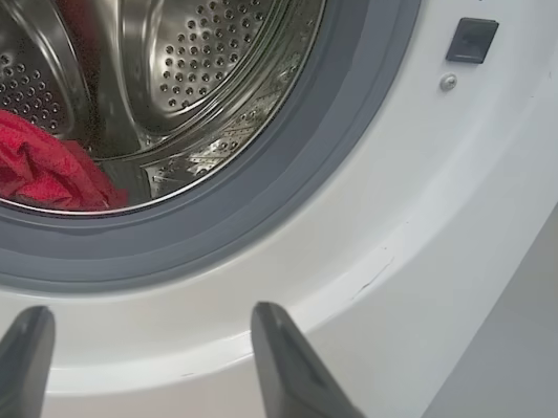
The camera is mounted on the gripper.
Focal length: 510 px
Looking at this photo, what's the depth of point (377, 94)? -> The depth is 31.2 cm.
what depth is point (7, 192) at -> 35.3 cm.
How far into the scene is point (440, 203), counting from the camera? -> The camera is 35.6 cm from point (440, 203).
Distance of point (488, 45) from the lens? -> Roughly 31.9 cm from the viewpoint.
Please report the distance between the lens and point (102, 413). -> I'd estimate 35.6 cm.
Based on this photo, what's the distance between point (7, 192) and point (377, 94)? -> About 25.9 cm, straight-line.
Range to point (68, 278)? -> It's about 31.2 cm away.
